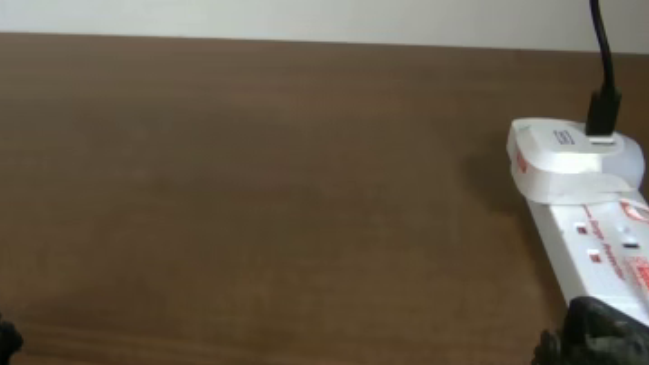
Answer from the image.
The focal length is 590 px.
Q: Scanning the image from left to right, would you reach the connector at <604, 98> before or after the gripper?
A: after
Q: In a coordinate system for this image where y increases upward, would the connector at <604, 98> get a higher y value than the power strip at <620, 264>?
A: yes
